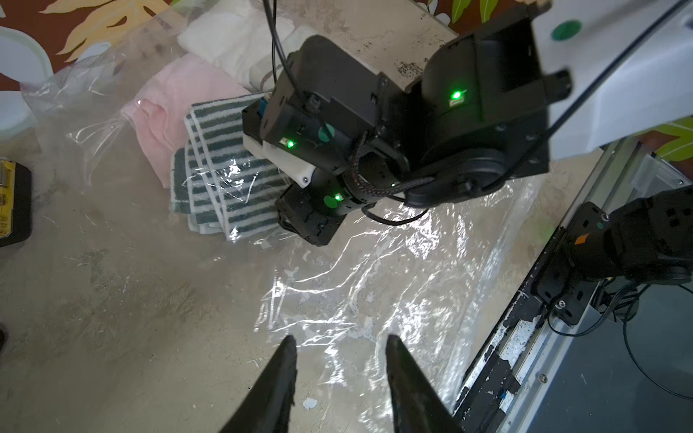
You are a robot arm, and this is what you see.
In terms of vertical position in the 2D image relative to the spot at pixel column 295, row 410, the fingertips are further up.
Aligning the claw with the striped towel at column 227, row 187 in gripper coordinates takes 15.6 centimeters to the left and 3.0 centimeters down.
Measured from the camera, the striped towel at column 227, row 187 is 32.4 centimeters away.
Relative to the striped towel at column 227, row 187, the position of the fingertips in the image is lower.
